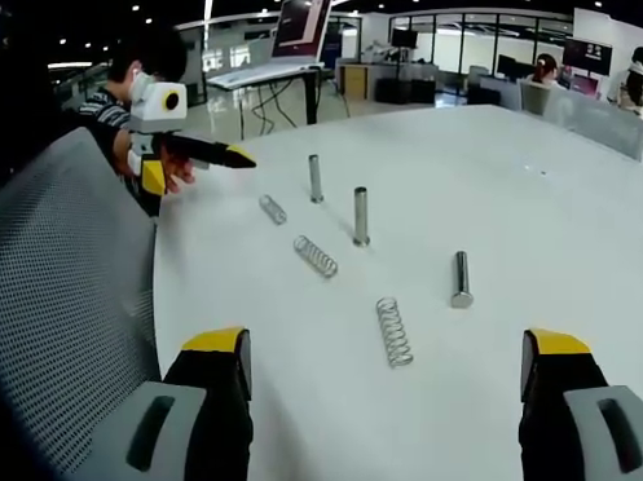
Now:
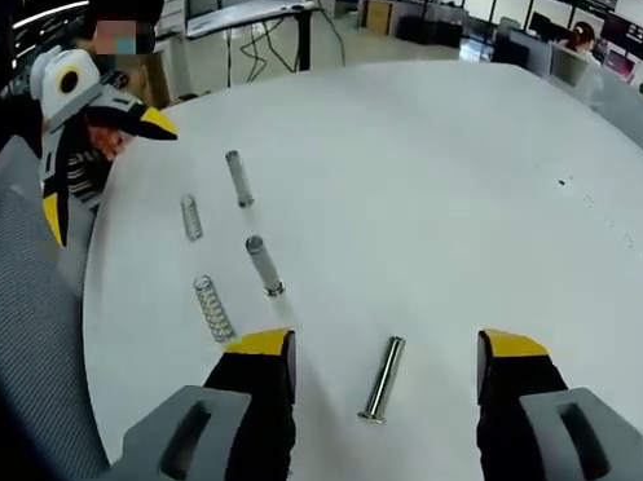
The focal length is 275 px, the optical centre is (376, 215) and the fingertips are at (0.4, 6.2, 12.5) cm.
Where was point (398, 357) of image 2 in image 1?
[465, 266]
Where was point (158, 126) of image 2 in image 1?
[241, 155]
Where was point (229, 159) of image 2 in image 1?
[311, 160]
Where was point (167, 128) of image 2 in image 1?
[248, 157]
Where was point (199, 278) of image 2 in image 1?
[298, 239]
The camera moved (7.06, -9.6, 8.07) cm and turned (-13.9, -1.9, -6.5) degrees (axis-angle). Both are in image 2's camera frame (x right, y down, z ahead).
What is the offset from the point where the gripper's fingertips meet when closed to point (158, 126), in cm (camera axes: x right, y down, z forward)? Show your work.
Same point in image 1: (241, 155)
Lens distortion: too large to triangulate
Estimated depth ≈ 18.6 cm
Right of the camera ≈ -20.4 cm
Down from the camera ≈ -8.4 cm
From the fingertips = (right, down, depth) - fingertips = (-20.4, -8.4, 18.6) - (0.4, 6.2, 12.5) = (-20.8, -14.6, 6.1) cm
If I closed now, would that point be between the fingertips? no
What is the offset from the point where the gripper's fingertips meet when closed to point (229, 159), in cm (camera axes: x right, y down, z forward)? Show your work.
Same point in image 1: (311, 160)
Lens distortion: too large to triangulate
Estimated depth ≈ 20.1 cm
Right of the camera ≈ -12.1 cm
Down from the camera ≈ -4.7 cm
From the fingertips = (right, down, depth) - fingertips = (-12.1, -4.7, 20.1) - (0.4, 6.2, 12.5) = (-12.5, -10.9, 7.6) cm
If I closed now, would that point be between the fingertips? no
